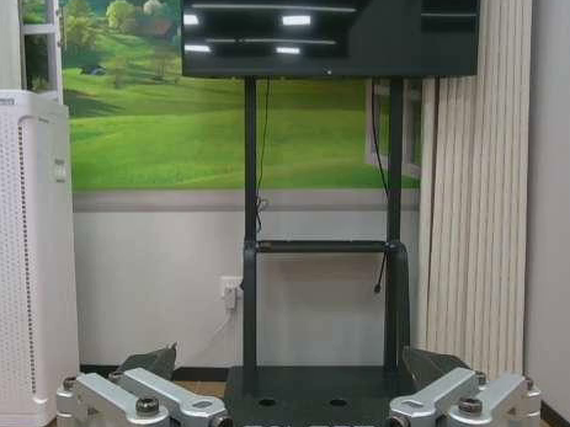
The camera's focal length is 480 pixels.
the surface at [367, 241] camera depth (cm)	179
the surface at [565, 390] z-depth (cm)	153
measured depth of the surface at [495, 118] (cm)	172
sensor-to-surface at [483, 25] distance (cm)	171
